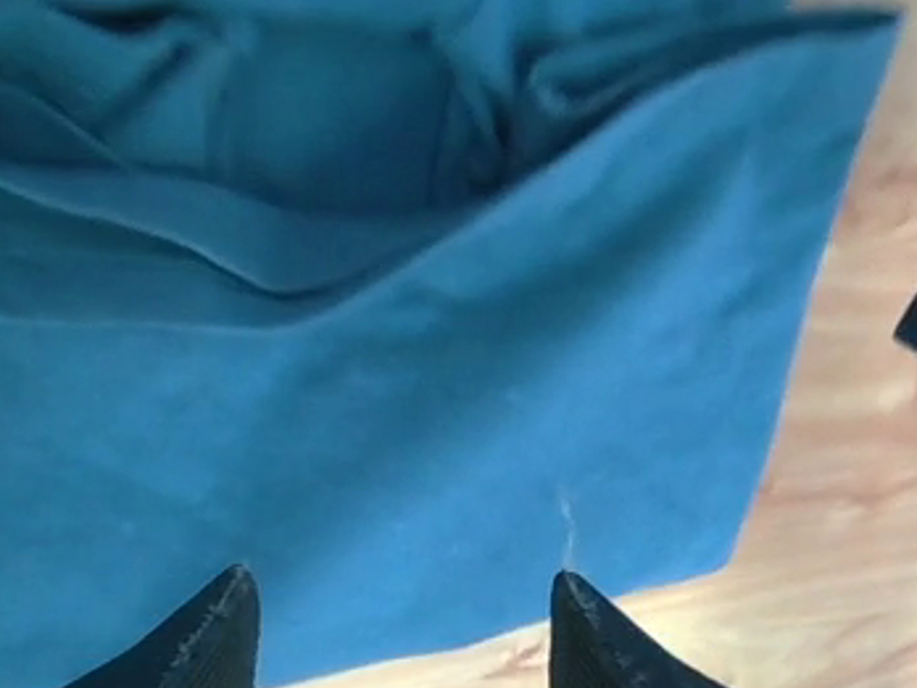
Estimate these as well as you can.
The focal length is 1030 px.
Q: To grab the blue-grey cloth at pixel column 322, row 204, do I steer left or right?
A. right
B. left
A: B
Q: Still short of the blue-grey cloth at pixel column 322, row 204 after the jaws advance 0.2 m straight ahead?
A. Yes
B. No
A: B
